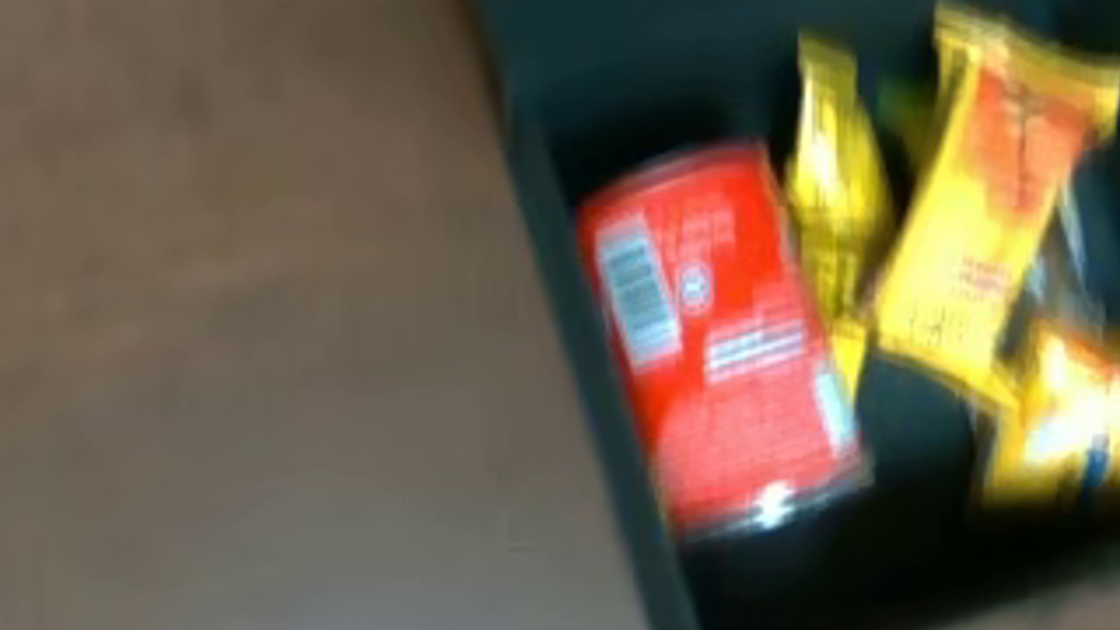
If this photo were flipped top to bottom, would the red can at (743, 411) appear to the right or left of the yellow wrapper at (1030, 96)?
left
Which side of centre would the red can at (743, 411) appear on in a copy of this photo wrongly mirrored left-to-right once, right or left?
left
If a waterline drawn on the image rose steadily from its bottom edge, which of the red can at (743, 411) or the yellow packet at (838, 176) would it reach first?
the red can
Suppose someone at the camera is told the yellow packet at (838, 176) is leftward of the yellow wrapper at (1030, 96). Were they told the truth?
yes
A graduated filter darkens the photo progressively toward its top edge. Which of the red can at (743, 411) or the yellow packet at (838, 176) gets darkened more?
the yellow packet
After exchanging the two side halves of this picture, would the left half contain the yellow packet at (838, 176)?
yes
